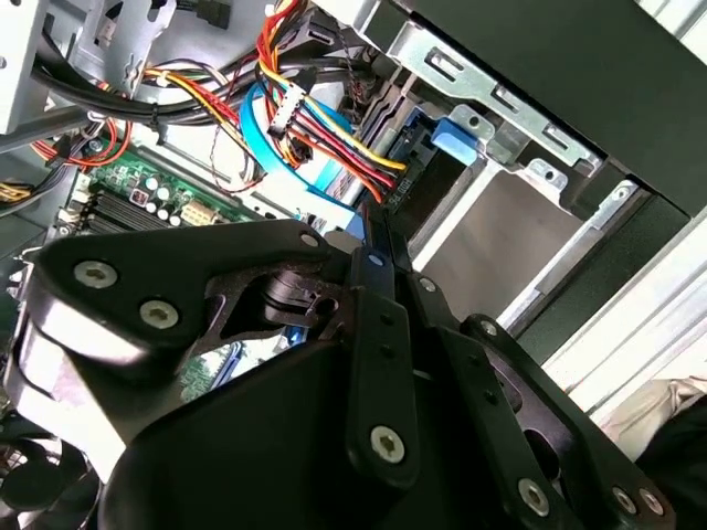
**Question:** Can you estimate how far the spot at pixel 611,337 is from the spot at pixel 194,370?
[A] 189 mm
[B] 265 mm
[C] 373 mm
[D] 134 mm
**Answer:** [C]

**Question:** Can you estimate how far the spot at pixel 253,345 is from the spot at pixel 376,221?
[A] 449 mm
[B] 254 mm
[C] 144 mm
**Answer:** [B]

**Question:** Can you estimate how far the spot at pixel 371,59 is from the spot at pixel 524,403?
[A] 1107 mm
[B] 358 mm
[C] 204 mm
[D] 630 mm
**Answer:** [C]

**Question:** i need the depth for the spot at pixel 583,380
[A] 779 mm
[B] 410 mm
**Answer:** [B]

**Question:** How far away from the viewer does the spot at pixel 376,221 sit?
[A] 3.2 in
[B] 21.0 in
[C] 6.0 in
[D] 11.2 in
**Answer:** [C]

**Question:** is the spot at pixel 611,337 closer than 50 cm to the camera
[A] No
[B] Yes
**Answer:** [B]

